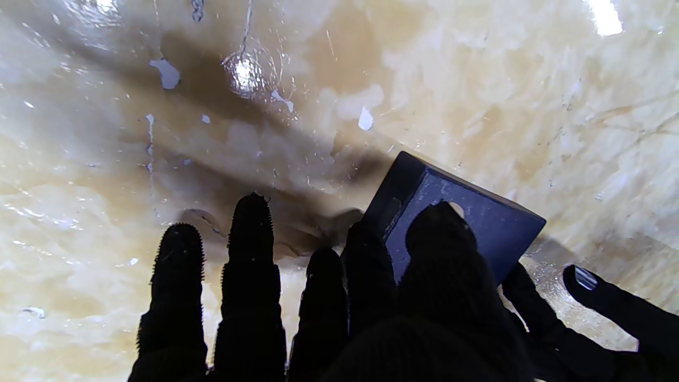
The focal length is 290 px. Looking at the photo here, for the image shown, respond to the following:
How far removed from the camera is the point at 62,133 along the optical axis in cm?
11.2

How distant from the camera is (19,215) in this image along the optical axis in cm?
12.0

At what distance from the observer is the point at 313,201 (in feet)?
0.54

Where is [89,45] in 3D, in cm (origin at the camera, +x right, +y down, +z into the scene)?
(-8.5, -5.2, 10.3)

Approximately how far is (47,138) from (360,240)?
5.22 inches

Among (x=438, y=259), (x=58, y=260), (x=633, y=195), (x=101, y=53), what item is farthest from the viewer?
(x=633, y=195)

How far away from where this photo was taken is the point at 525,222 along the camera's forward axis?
20.5 cm

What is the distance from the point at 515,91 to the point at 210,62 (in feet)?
0.56

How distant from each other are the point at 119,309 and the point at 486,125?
0.777ft

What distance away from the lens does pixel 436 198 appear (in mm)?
143

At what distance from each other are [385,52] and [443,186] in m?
0.07

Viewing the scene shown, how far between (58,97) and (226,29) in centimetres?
6.8

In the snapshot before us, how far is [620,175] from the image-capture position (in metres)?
0.26

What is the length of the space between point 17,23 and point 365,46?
128 mm

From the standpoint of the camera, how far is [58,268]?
0.443 ft

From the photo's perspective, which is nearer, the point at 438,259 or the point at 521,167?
the point at 438,259

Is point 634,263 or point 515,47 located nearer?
point 515,47

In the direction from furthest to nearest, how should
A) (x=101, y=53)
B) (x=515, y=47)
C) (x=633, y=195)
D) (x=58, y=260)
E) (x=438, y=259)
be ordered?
(x=633, y=195) > (x=515, y=47) > (x=58, y=260) > (x=101, y=53) > (x=438, y=259)

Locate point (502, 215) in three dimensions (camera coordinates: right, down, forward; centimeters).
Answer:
(10.2, 1.5, 16.7)

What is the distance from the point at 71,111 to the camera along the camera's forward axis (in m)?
0.11

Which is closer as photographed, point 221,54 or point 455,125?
point 221,54

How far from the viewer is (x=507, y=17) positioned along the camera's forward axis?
0.493 feet

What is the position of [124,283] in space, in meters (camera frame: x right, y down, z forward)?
(-0.105, 0.049, 0.149)
